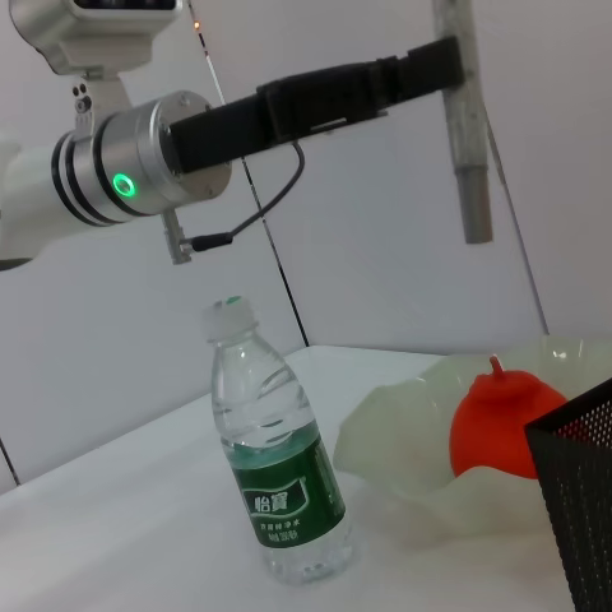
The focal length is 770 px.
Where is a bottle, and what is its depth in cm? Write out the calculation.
Location: (264, 415)
Opposite edges: (224, 301), (318, 579)
Apparent size = √((318 − 224)² + (579 − 301)²) = 293 px
True size ≈ 17.8 cm
Distance = focal length × true size / apparent size = 770 × 17.8 / 293 = 46.8 cm
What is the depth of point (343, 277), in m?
0.92
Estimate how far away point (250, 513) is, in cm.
47.6
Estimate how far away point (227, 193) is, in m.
0.99
